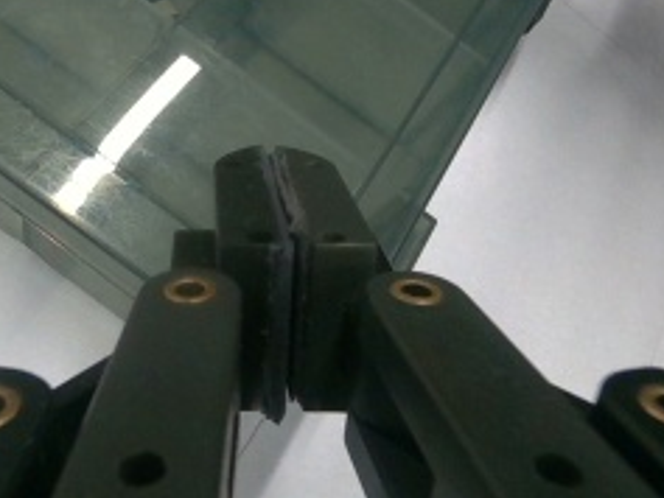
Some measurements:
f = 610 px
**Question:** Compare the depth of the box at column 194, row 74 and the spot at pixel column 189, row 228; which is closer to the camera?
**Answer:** the spot at pixel column 189, row 228

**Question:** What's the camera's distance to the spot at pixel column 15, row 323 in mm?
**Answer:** 131 mm

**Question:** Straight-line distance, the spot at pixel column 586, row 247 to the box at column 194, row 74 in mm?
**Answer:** 143 mm

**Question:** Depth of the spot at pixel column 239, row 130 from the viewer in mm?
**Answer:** 124 mm

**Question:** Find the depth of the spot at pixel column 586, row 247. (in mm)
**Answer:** 212 mm

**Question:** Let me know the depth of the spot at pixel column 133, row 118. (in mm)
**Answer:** 116 mm

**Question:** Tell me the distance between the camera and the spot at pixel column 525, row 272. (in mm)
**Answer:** 197 mm

